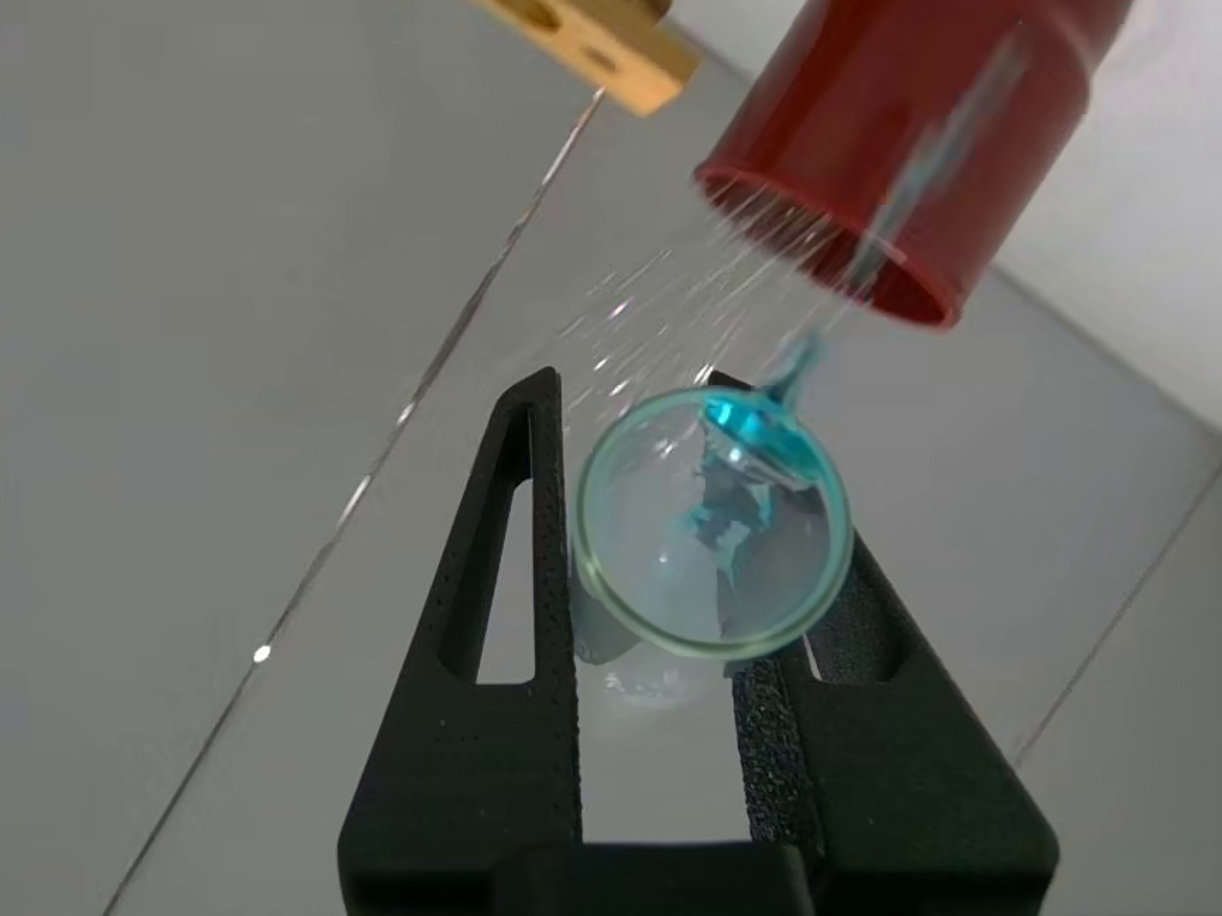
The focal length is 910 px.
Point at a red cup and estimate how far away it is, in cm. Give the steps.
Pixel: (937, 6)
Edges: (805, 8), (1054, 161)
Apparent size = √((1054 − 805)² + (161 − 8)²) = 292 px
Real size ≈ 7.3 cm
Distance from the camera = focal length × real size ÷ apparent size = 910 × 7.3 ÷ 292 = 22.8 cm
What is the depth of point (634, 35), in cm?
19.7
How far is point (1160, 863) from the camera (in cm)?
56.9
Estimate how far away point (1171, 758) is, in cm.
55.4
